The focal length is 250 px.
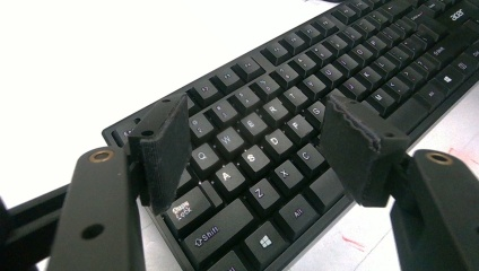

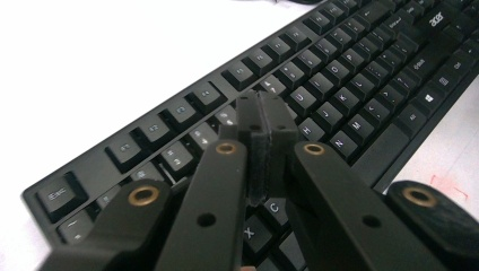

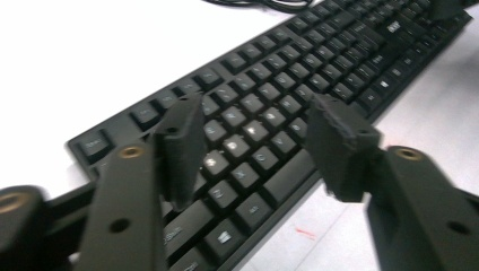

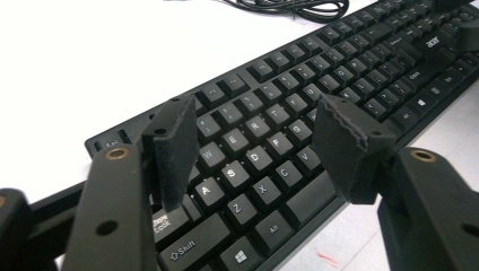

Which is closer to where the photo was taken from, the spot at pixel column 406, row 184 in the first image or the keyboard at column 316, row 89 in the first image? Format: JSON {"estimate": "spot at pixel column 406, row 184 in the first image"}
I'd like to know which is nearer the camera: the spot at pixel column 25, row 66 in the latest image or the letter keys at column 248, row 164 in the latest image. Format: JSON {"estimate": "letter keys at column 248, row 164 in the latest image"}
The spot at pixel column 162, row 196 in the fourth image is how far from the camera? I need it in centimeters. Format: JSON {"estimate_cm": 8.4}
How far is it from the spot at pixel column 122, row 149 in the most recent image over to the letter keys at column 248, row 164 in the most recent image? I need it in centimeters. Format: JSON {"estimate_cm": 9.0}
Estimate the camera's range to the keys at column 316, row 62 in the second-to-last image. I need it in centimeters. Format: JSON {"estimate_cm": 21.6}
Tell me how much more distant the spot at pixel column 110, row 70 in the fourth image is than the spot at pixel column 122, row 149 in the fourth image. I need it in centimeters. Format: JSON {"estimate_cm": 12.9}
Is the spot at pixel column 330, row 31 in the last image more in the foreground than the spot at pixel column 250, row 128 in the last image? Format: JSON {"estimate": false}
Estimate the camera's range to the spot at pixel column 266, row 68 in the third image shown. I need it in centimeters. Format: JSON {"estimate_cm": 21.1}
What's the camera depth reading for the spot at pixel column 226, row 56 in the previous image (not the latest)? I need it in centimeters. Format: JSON {"estimate_cm": 20.8}
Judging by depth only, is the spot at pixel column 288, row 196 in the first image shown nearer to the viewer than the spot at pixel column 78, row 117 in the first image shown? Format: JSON {"estimate": true}
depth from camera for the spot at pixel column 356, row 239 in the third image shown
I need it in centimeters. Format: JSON {"estimate_cm": 16.5}
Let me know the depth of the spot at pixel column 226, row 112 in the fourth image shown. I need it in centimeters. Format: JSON {"estimate_cm": 17.1}
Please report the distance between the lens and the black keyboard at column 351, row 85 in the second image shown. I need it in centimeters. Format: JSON {"estimate_cm": 16.9}
